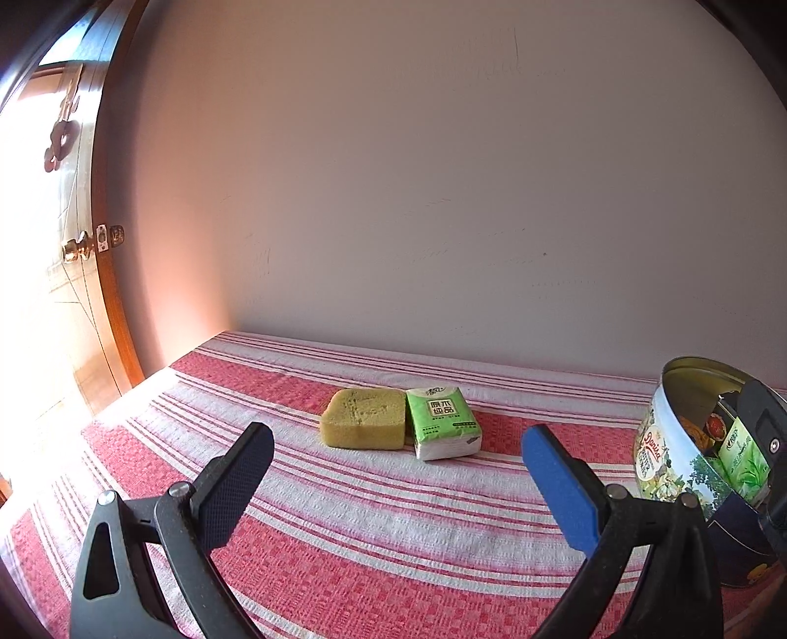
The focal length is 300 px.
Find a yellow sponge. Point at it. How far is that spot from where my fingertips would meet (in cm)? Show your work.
Where the fingertips would meet: pixel (394, 416), depth ≈ 13.1 cm
Yellow sponge: pixel (363, 418), depth ≈ 22.7 cm
Forward = object depth − fingertip depth = 22.7 − 13.1 = 9.6 cm
Right of the fingertips ≈ -2.4 cm
Down from the fingertips ≈ 2.7 cm
Straight-line distance = √(forward² + right² + down²) = √(9.6² + (-2.4)² + 2.7²) = 10.3 cm
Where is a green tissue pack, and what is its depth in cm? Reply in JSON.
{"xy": [443, 428], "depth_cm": 21.0}
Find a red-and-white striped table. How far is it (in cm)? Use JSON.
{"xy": [345, 566], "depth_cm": 13.4}
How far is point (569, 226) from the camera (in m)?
0.273
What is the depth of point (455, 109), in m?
0.256
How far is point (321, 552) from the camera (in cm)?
14.1
